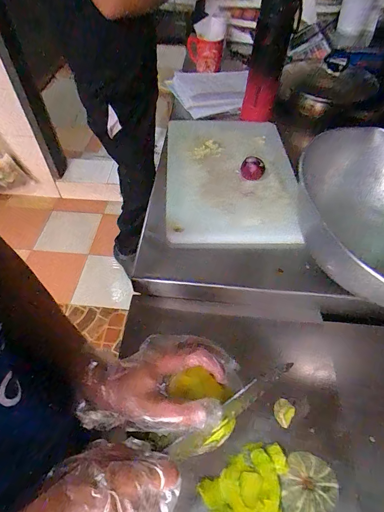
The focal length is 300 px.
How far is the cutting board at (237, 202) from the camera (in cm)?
59.5
